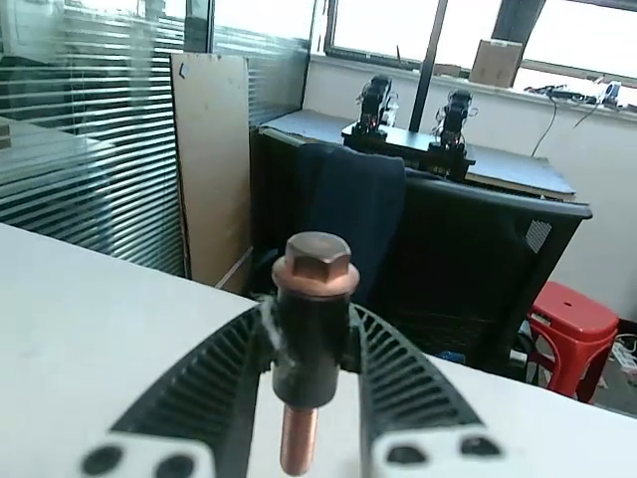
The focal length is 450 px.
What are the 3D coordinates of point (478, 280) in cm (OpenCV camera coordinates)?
(21.8, 5.9, 65.2)

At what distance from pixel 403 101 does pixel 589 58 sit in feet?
2.533

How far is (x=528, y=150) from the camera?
1982mm

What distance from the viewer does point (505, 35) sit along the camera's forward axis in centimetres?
188.1

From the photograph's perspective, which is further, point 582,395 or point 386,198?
point 582,395

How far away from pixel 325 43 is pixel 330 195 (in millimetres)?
1770

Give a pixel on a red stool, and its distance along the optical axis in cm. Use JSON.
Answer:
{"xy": [569, 330], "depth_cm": 120.3}

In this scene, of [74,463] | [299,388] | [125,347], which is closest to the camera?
[74,463]

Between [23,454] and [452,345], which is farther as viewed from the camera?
[452,345]

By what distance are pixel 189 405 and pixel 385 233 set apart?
492mm

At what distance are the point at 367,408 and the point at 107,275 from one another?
0.574 m

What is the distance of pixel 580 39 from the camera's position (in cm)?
184.9

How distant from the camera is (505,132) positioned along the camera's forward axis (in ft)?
6.509

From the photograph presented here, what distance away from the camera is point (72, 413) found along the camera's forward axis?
0.386 meters

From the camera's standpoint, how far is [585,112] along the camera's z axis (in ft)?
6.126

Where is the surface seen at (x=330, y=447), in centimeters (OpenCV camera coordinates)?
(0.2, 18.1, 39.2)

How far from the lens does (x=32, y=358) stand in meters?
0.440

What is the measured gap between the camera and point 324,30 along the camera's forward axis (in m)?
2.084
